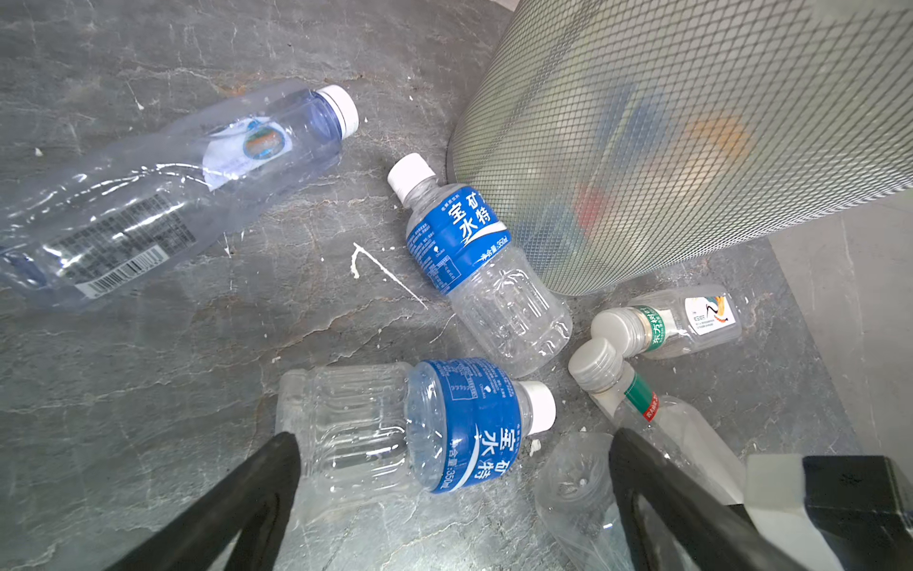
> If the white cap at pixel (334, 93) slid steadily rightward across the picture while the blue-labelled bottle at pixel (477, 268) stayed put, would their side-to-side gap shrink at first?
Yes
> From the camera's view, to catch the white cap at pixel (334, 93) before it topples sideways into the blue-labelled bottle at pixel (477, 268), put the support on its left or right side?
Right
